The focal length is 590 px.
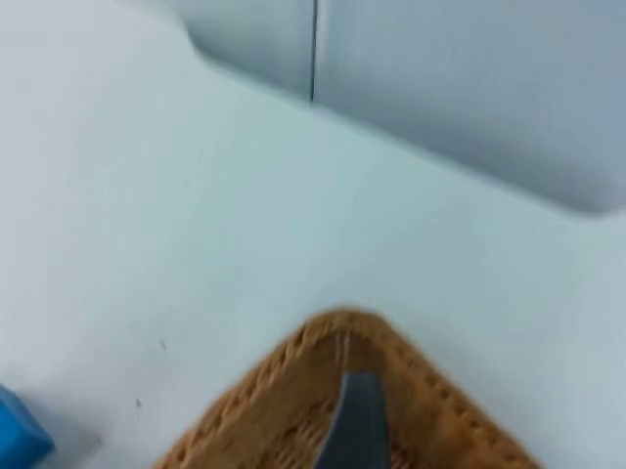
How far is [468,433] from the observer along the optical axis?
33.6 cm

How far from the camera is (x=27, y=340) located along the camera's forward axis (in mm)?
416

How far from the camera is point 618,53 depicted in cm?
37.2

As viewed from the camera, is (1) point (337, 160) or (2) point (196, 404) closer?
(2) point (196, 404)

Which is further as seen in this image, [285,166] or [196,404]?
[285,166]

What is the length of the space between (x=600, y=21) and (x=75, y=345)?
39.7cm

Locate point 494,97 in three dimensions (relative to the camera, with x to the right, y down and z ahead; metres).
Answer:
(0.136, -0.115, 0.446)

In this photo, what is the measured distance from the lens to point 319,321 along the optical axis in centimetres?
35.5

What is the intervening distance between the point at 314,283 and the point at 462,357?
0.12m

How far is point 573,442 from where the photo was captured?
396mm

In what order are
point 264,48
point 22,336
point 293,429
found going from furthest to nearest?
point 264,48
point 22,336
point 293,429

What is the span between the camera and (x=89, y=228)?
17.86 inches

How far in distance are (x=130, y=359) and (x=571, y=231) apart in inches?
13.41

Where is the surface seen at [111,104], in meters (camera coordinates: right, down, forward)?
(-0.168, -0.123, 0.502)

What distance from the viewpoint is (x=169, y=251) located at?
447mm

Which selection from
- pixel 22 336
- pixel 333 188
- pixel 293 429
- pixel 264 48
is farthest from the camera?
pixel 264 48

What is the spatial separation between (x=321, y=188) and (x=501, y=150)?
0.496 ft

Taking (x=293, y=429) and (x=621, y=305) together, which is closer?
(x=293, y=429)

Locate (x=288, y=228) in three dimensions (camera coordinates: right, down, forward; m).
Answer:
(-0.018, -0.018, 0.458)

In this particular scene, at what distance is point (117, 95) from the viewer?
0.51 m

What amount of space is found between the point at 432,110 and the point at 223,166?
176 millimetres

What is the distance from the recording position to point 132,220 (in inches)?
18.00

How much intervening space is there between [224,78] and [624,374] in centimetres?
38.8
